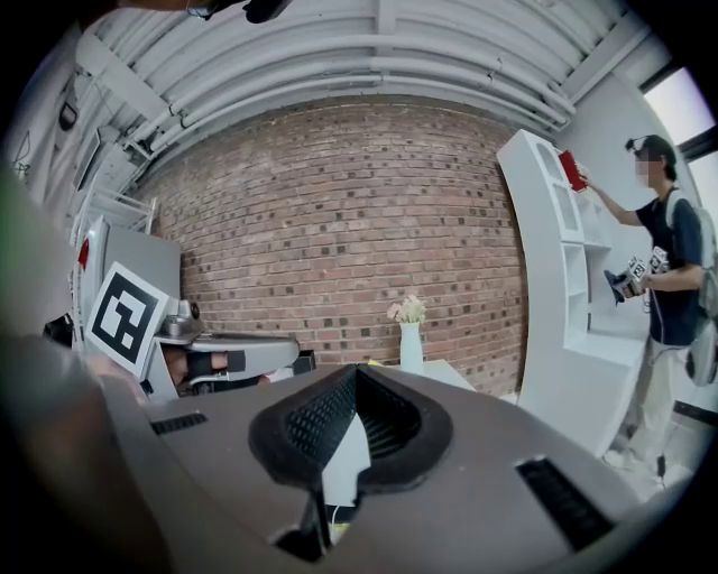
**Question:** Taking 1300mm as the threshold, is the spot at pixel column 395, row 178 beyond it from the camera? True or false?
**Answer:** false

**Question:** depth of the spot at pixel column 454, row 364
**Answer:** about 783mm

**Question:** Checking: how far is the spot at pixel column 241, row 228 from my camera right now?
**Answer:** about 823mm

